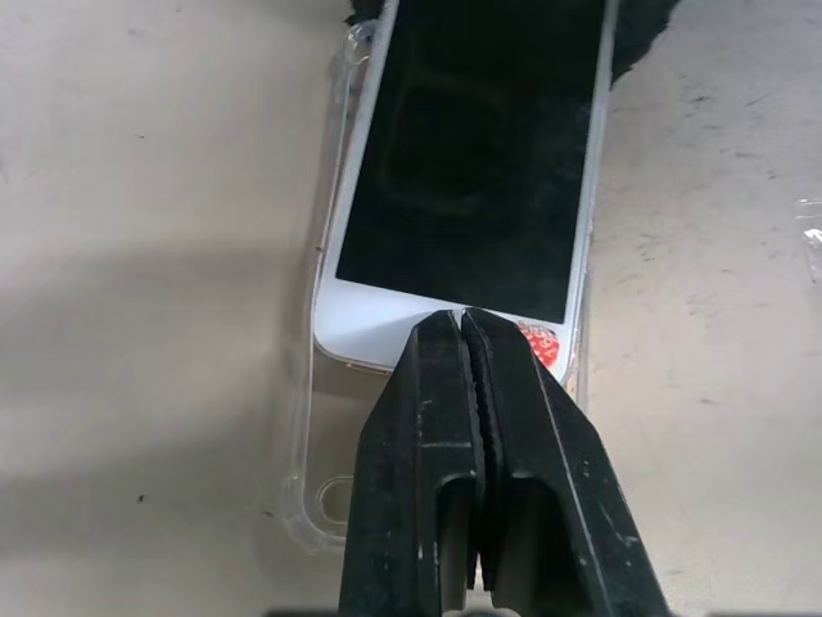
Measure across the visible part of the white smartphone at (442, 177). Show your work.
Physical size: about 5.6 cm
Edges: (344, 164), (593, 197)
Apparent size = sqrt((593 - 344)^2 + (197 - 164)^2) = 251 px
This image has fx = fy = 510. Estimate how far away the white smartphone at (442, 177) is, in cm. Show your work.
Distance from the camera = focal length * physical size / apparent size = 510 * 5.6 / 251 = 11.4 cm
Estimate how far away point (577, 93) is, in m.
0.12
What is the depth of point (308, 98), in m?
0.12
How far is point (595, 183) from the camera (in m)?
0.12
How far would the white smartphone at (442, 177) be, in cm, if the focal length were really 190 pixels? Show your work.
Distance from the camera = focal length * physical size / apparent size = 190 * 5.6 / 251 = 4.2 cm
